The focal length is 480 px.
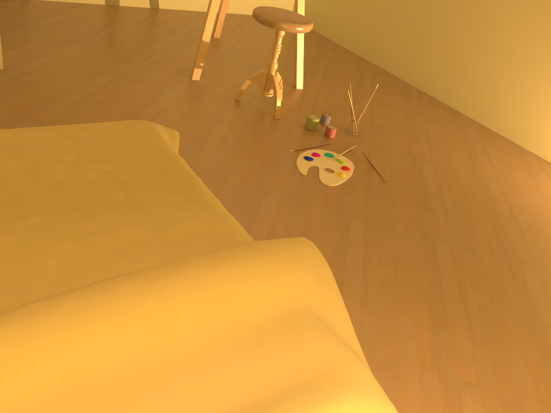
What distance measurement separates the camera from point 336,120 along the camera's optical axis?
3.04 metres

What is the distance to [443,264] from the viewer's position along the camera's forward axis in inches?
78.4

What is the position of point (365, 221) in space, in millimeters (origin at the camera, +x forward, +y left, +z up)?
(2136, -401, -66)

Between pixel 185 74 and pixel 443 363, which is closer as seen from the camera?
pixel 443 363

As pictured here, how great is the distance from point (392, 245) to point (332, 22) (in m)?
3.31

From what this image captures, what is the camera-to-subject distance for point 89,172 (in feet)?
4.08

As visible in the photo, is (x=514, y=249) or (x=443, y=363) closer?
(x=443, y=363)

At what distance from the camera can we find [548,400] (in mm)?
1506

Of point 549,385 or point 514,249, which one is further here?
point 514,249

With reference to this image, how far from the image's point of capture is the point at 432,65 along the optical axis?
12.7 ft

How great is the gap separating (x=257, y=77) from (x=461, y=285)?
1688 millimetres

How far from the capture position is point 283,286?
1.01 m

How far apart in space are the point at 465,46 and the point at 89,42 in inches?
107

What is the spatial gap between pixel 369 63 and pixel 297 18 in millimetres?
1745

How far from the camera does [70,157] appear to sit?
50.4 inches

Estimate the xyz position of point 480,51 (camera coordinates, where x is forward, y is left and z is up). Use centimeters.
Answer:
(352, -151, 114)

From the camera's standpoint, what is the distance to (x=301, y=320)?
0.98 m

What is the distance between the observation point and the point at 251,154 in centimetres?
242

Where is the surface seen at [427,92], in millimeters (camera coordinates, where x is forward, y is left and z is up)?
(3941, -1256, 940)

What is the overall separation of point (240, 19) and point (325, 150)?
2.57m

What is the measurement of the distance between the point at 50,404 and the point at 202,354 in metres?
0.25

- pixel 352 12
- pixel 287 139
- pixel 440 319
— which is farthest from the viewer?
pixel 352 12

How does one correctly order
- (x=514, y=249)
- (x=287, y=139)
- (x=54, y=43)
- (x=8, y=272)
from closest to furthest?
(x=8, y=272) → (x=514, y=249) → (x=287, y=139) → (x=54, y=43)
